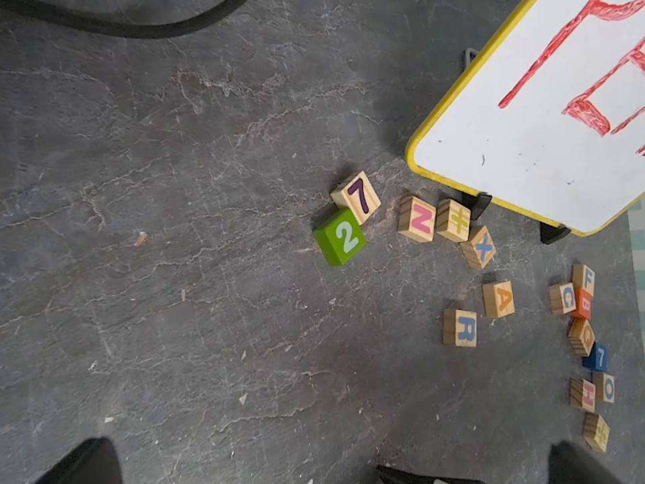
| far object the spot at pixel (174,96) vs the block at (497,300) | the block at (497,300) |
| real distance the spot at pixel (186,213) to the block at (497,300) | 12.1 inches |
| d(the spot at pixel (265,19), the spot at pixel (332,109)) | 3.1 inches |
